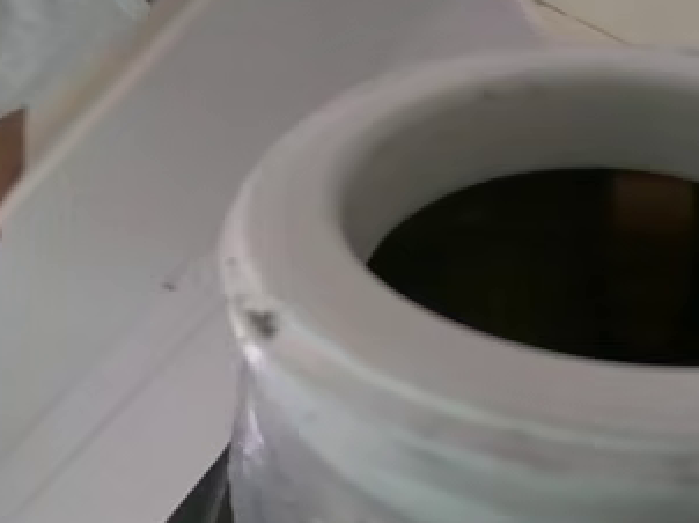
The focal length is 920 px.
I'm wondering how far the spot at pixel 626,496 is from the spot at pixel 477,507. I need it in meters.
=> 0.008 m
how far away is the spot at pixel 681,128 from the camera in this shot
I need it in meters.
=> 0.061 m
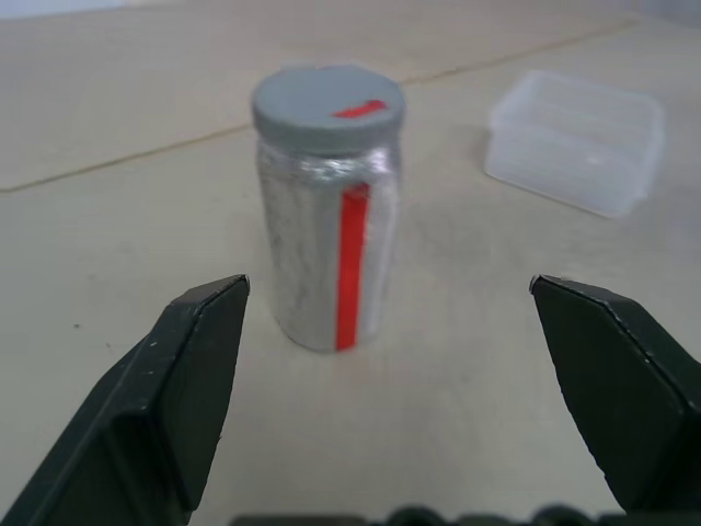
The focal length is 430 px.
I'm wondering how far the spot at pixel 493,243 is from the spot at pixel 160,465. I need it in meters.
=> 0.205 m
how far away is the spot at pixel 365,167 from the camera in this shot
I need it in meters.
=> 0.124 m
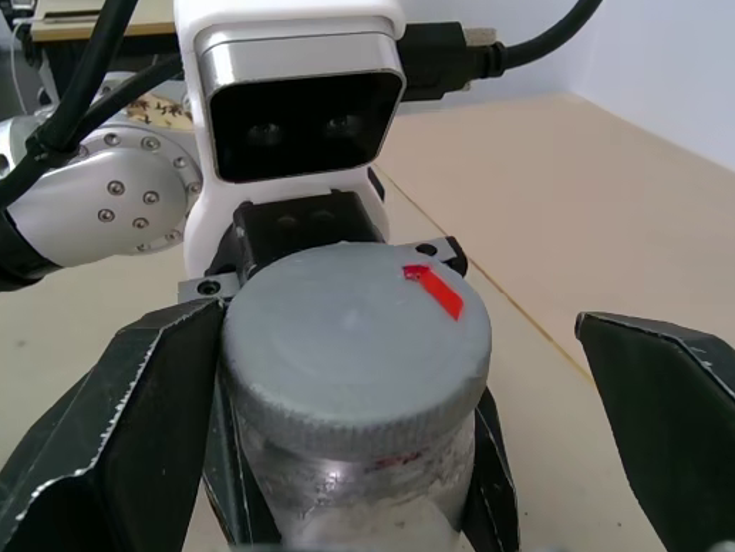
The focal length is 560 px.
I'm wondering how far the spot at pixel 238,262 is from the spot at pixel 717,451. I need it in meters.
=> 0.106 m
how far away is the spot at pixel 238,262 from the camera in this shot
I need it in meters.
=> 0.139 m
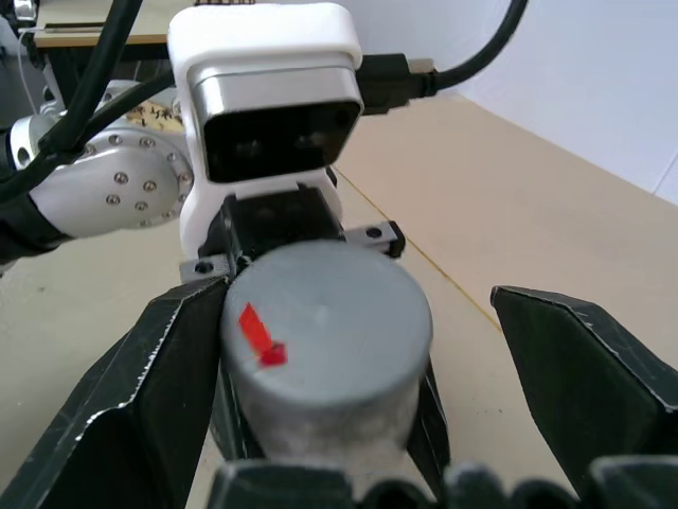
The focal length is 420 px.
I'm wondering how far the spot at pixel 192,126 is from the spot at pixel 167,335. I need it in meters.
=> 0.065 m
how far away is the spot at pixel 24,183 from the camera in this shot
I need it in meters.
=> 0.151 m
